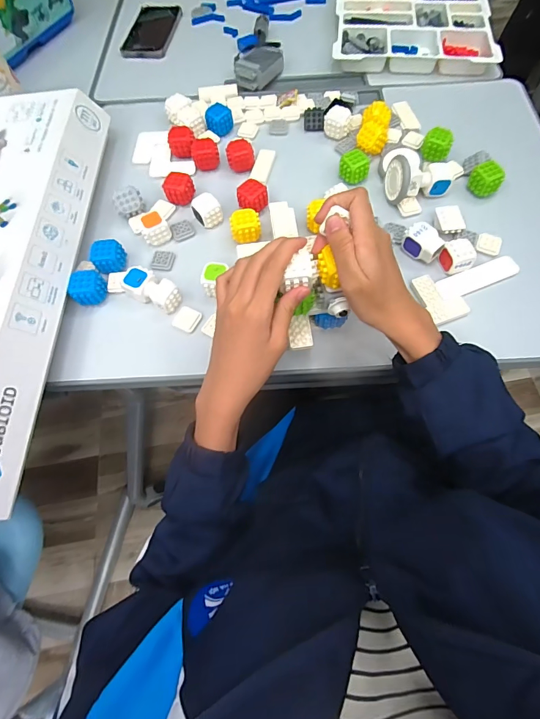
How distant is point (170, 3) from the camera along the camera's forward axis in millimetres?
747

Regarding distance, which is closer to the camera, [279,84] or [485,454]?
[485,454]

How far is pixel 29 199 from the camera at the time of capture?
0.458m

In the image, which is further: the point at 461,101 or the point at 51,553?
the point at 51,553

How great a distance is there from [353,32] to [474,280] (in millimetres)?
519

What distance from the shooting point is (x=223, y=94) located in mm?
609

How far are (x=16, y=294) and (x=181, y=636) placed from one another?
1.165 feet

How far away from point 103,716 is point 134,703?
0.017 m

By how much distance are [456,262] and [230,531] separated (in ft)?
1.248

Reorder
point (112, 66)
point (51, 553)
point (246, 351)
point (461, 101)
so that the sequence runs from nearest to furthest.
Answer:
point (246, 351)
point (461, 101)
point (112, 66)
point (51, 553)

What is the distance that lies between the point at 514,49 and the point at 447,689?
1885 mm

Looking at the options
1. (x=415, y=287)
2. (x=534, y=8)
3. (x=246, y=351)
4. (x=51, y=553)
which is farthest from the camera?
(x=534, y=8)

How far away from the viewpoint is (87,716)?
0.214m

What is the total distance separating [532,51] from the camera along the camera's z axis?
1282 mm

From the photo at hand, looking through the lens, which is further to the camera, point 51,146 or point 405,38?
point 405,38

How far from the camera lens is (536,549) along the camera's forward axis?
24.4 centimetres

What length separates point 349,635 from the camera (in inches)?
7.47

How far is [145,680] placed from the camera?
0.782 feet

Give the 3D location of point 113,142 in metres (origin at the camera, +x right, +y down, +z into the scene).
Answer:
(-0.237, -0.333, 0.577)

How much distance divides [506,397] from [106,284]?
462 mm

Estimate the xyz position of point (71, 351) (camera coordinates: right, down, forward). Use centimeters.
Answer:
(-23.0, -1.0, 45.5)

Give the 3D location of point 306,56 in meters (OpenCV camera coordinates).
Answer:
(0.066, -0.534, 0.643)

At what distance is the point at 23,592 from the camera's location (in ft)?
2.034
